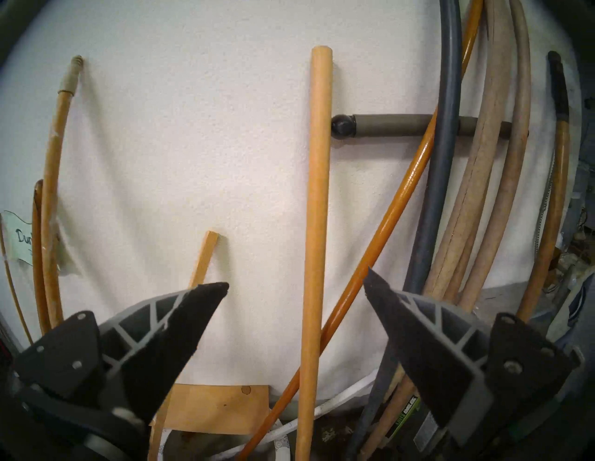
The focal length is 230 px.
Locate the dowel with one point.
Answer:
(317, 193)

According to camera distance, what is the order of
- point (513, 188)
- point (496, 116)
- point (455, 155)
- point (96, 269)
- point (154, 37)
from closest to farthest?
1. point (496, 116)
2. point (154, 37)
3. point (513, 188)
4. point (455, 155)
5. point (96, 269)

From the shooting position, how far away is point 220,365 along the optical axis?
0.578 meters

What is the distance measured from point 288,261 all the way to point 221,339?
0.278m

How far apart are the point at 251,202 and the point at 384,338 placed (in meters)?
0.501

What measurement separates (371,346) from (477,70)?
0.677 metres

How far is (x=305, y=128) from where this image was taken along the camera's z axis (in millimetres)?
357

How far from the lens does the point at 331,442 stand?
1.942 feet

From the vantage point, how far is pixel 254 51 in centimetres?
30.5

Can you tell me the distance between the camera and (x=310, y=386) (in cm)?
32.6

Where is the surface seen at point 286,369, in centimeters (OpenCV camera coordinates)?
(-2.3, 40.6, 60.7)

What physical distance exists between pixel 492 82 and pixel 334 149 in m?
0.252

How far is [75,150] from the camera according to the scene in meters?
0.330

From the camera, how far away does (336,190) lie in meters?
0.404

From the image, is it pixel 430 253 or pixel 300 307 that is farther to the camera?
pixel 300 307

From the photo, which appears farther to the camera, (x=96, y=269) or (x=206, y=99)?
(x=96, y=269)

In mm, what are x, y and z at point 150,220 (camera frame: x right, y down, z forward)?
(-265, -11, 398)

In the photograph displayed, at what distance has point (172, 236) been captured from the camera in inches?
16.29
